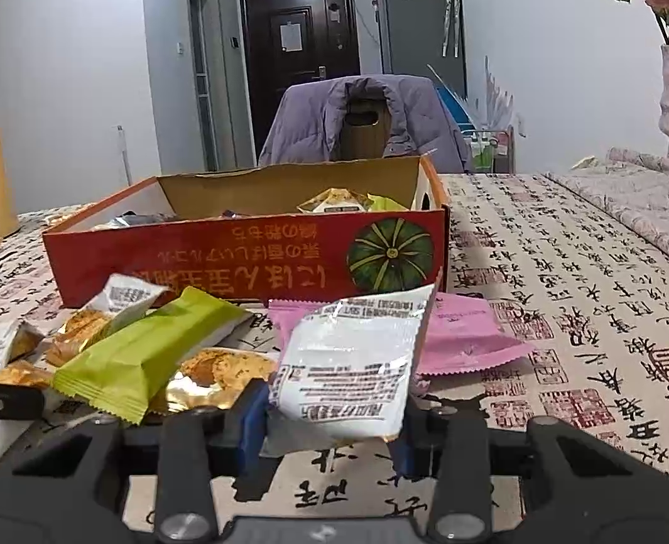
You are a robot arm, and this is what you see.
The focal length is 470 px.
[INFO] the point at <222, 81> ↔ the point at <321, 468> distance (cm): 424.9
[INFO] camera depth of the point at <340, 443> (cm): 11.3
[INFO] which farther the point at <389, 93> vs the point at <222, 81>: point at <222, 81>
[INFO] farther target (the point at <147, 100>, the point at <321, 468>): point at <147, 100>
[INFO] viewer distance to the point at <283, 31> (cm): 438.1
